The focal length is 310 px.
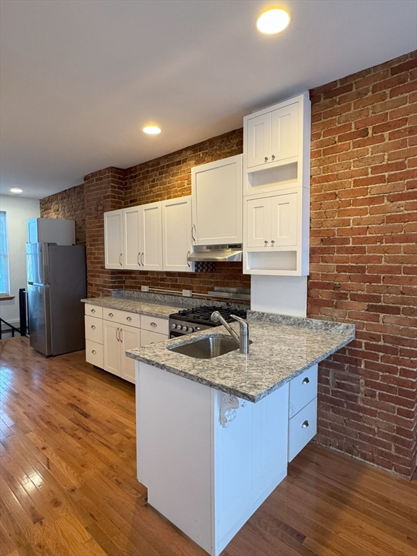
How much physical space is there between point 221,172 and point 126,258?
1.77 metres

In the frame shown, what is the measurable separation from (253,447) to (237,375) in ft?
1.77

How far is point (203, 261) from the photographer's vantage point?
123 inches

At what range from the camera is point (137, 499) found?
1.83 meters

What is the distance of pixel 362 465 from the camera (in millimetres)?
2121

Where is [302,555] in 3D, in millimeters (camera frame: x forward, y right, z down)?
(1477, 453, 1331)

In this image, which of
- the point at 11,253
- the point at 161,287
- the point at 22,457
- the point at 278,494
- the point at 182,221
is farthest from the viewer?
the point at 11,253

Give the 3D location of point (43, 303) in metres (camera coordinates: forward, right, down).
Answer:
(4.44, -2.37, 0.37)

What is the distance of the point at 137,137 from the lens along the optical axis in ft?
10.3

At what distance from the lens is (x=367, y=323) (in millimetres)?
2094

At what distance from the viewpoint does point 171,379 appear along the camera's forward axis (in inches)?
62.0

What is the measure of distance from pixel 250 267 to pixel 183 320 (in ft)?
2.47

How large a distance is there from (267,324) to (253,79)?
1.78m

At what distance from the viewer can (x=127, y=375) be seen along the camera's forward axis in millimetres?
3395

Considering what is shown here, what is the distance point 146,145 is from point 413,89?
245cm

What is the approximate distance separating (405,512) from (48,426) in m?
2.66

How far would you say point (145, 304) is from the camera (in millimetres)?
3561

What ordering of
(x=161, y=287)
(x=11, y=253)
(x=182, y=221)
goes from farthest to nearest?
(x=11, y=253) → (x=161, y=287) → (x=182, y=221)

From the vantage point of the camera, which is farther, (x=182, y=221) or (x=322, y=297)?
(x=182, y=221)

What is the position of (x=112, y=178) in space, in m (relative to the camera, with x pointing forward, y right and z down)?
(4.19, -1.31, -1.35)

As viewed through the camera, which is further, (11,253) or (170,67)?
(11,253)

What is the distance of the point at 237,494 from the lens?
1562 millimetres

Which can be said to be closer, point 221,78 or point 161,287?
point 221,78
